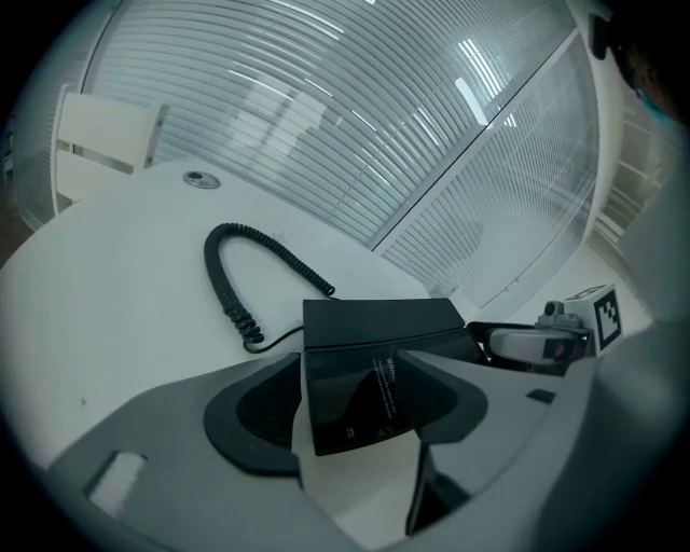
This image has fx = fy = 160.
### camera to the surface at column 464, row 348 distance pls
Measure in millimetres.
approx. 124 mm

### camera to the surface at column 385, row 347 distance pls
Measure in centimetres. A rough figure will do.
approx. 11 cm

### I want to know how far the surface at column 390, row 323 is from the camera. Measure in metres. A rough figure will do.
approx. 0.12 m

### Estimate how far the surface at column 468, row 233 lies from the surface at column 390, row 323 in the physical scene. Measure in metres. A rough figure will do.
approx. 0.63 m

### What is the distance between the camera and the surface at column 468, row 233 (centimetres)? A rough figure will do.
approx. 53 cm

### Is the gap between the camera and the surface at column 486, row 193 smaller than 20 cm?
nope

